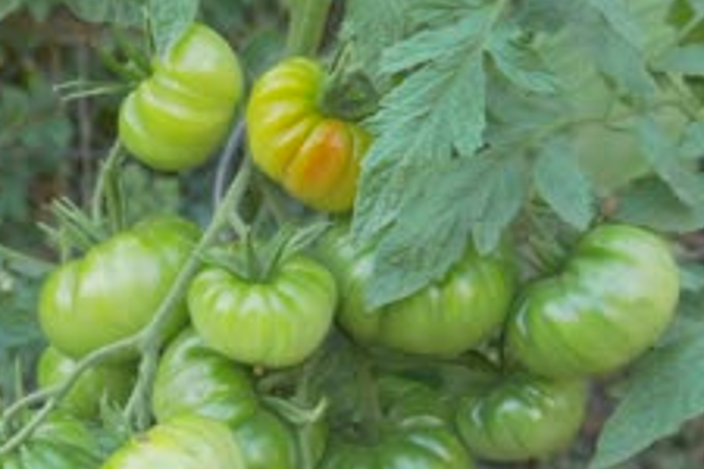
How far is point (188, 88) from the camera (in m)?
0.779
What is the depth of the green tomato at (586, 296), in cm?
73.1
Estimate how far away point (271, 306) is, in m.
0.703
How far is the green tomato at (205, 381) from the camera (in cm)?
73.0
